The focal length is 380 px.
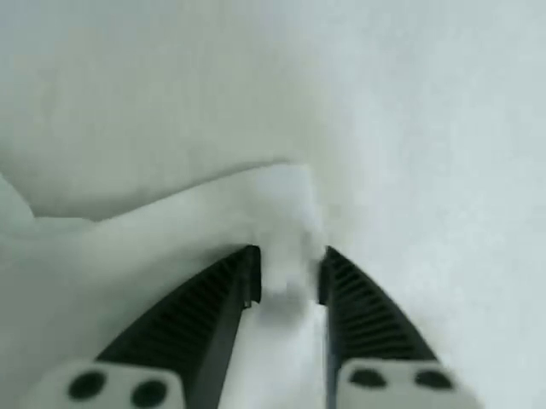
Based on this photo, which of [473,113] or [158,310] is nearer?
[158,310]

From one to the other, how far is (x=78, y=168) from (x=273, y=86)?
0.218ft

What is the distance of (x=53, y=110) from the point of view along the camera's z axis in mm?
117

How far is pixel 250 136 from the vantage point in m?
0.12

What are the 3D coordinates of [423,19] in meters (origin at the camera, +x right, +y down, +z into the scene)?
(0.043, -0.056, 0.116)

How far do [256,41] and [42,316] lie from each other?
11.2cm

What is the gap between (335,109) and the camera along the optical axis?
121 mm

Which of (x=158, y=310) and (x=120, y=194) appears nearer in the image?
(x=158, y=310)

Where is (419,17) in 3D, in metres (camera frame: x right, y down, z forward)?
(0.041, -0.056, 0.116)

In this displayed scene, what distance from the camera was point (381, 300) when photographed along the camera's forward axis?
4.10 inches

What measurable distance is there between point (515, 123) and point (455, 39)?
3.4 centimetres

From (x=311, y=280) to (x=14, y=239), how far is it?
0.10m

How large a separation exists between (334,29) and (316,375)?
119mm

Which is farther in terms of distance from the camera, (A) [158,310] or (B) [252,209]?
(B) [252,209]

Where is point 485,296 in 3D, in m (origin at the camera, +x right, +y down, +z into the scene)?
(0.072, 0.033, 0.138)

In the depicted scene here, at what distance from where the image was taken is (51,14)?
0.11 meters

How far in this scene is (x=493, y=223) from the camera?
0.13 m

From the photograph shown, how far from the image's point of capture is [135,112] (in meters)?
0.12

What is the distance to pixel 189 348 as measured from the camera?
0.09 meters

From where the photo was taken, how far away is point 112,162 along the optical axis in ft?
0.40

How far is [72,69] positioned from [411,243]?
121 mm
